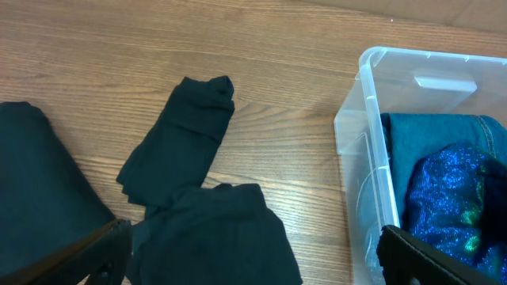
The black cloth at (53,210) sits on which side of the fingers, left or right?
It's left for the black cloth at (53,210).
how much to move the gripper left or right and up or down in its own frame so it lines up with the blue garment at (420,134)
Move the gripper 0.226 meters to the right and 0.070 meters down.
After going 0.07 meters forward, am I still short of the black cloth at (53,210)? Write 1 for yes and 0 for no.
1
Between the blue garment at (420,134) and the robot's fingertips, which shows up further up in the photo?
In the photo, the blue garment at (420,134) appears further up.
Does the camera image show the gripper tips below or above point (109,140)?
The gripper tips appear below point (109,140) in the camera image.
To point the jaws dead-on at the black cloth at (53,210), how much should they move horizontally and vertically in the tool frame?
The sideways and vertical offset from the gripper's axis to the black cloth at (53,210) is 0.225 meters to the left and 0.122 meters down.
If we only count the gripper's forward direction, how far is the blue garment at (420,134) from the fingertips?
0.248 meters along the approach axis.
